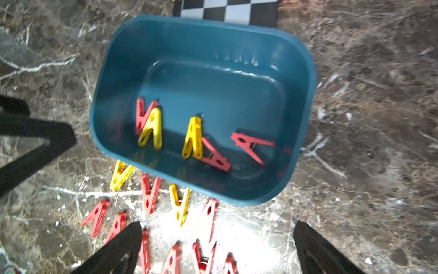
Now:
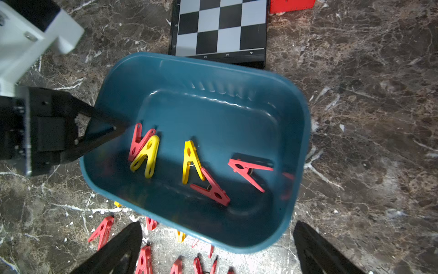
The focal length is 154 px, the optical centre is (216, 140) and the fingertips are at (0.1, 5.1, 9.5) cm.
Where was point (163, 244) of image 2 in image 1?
[161, 229]
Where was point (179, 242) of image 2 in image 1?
[178, 227]
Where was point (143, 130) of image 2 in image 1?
[145, 105]
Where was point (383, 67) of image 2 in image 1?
[394, 55]
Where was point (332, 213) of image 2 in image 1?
[334, 201]
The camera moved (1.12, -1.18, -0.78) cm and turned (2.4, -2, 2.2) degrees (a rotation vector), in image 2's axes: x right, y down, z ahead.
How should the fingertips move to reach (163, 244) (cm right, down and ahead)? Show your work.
Same point in image 1: (161, 229)
Lens distortion: small
With the camera's turn undone = (161, 229) rotated by (-2.4, 2, -2.2) degrees = (169, 239)
Parallax in x = 169 − 163 = 6 px, too small to triangulate
Depth ≈ 23.9 cm
Right of the camera ≈ -8.2 cm
Down from the camera ≈ 15.0 cm
Offset = (right, down, depth) − fingertips = (-8.2, 15.0, 23.9) − (0.1, 5.1, 9.5) = (-8.3, 9.9, 14.4) cm
Between the fingers? no
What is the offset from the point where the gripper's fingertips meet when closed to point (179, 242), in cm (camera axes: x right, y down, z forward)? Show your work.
Same point in image 1: (178, 227)
Lens distortion: small
With the camera's turn undone = (178, 227) rotated by (-2.4, 2, -2.2) degrees = (186, 236)
Parallax in x = 186 − 179 = 7 px, too small to triangulate
Depth ≈ 23.1 cm
Right of the camera ≈ -5.5 cm
Down from the camera ≈ 14.2 cm
Offset = (right, down, depth) − fingertips = (-5.5, 14.2, 23.1) − (0.1, 5.1, 9.5) = (-5.6, 9.1, 13.6) cm
Between the fingers? no
